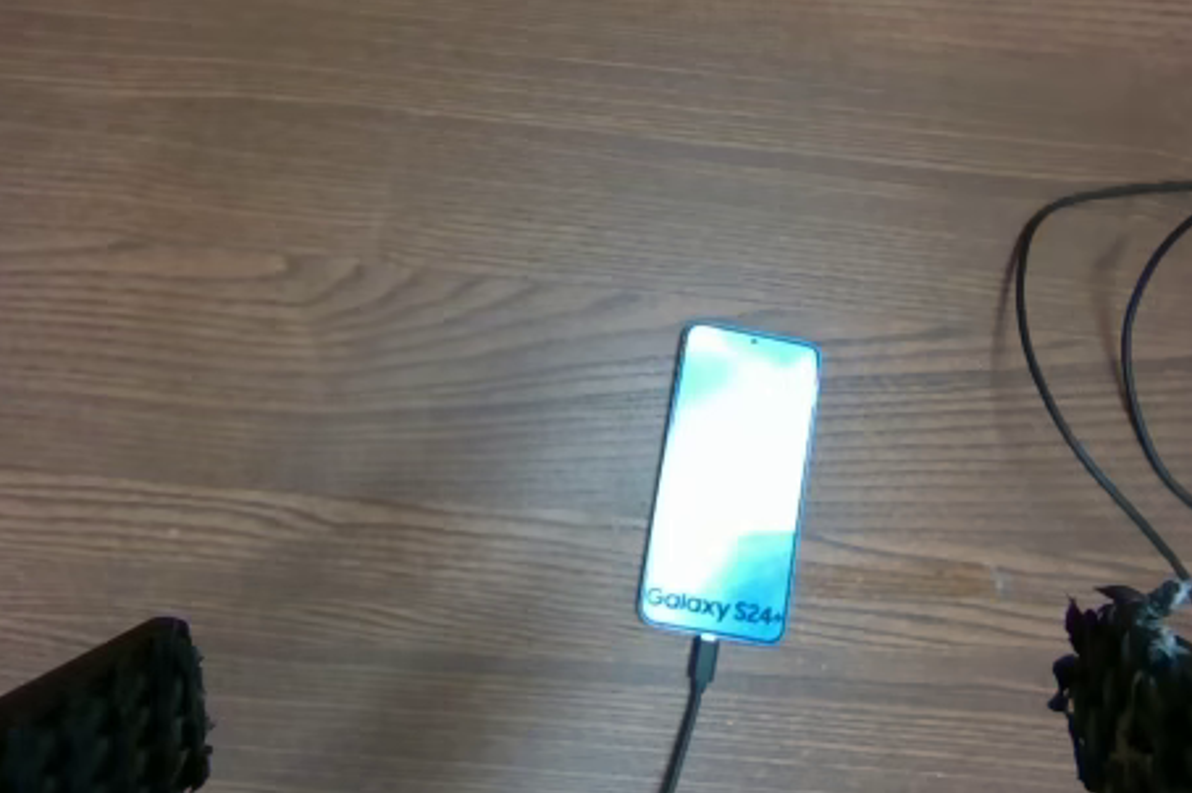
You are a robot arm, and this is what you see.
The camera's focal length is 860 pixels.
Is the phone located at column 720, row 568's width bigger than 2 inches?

yes

